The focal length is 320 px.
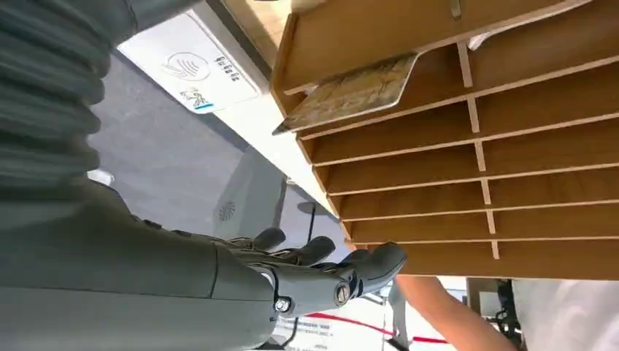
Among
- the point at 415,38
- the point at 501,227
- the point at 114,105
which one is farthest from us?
the point at 114,105

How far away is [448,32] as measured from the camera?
0.14m

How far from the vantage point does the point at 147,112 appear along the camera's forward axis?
1.78 metres

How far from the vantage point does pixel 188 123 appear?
1827 millimetres

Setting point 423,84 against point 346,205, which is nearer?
point 423,84

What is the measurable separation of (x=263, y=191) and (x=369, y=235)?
125.6 centimetres

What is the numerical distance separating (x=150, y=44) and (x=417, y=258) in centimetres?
25.7

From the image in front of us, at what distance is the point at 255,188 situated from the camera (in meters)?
1.43

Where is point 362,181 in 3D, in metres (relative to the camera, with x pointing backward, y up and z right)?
(-0.216, -0.003, 0.036)

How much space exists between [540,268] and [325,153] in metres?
0.17

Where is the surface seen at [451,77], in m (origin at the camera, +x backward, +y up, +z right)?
(-0.161, 0.051, 0.073)

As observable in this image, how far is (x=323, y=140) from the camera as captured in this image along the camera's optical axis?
0.716 feet

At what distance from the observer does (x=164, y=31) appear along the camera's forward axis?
0.21 metres

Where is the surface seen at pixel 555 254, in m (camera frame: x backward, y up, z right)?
(-0.212, -0.052, 0.166)

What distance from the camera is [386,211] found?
0.22 meters

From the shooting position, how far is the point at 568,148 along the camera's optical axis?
0.536 feet

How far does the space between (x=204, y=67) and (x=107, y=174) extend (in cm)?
298.3

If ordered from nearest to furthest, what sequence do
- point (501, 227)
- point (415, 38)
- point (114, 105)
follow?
point (415, 38)
point (501, 227)
point (114, 105)

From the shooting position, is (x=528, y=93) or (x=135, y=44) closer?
(x=528, y=93)

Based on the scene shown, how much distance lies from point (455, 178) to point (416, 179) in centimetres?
2.2

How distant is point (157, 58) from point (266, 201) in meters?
1.26

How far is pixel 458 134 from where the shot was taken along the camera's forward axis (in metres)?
0.17
